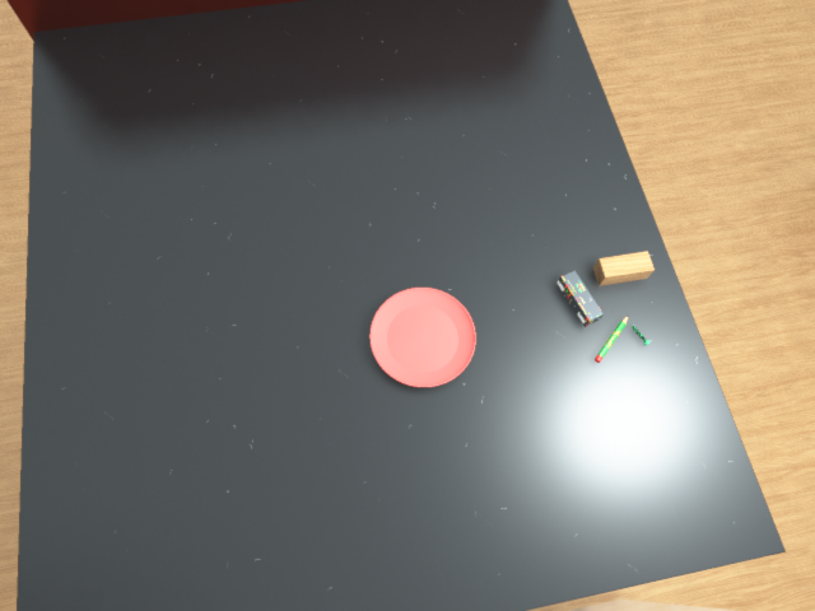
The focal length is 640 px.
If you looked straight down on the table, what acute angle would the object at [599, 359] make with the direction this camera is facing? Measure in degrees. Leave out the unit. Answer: 33
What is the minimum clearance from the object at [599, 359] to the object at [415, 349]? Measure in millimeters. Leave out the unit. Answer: 194
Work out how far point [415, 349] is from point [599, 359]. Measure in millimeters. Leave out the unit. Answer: 294
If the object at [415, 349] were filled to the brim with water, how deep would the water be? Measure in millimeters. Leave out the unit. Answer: 12
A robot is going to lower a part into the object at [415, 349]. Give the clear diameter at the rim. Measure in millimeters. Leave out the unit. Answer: 167
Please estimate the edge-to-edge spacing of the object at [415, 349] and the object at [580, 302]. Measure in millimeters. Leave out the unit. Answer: 166
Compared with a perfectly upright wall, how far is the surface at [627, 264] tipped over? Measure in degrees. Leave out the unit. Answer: 90
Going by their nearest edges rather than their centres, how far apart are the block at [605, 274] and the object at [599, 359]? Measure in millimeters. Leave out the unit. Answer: 61
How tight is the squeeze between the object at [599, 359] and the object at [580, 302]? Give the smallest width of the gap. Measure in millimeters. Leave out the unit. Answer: 29
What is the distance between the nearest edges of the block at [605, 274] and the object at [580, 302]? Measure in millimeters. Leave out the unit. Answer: 34
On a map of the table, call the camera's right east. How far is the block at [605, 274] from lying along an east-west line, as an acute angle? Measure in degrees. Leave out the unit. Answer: 10
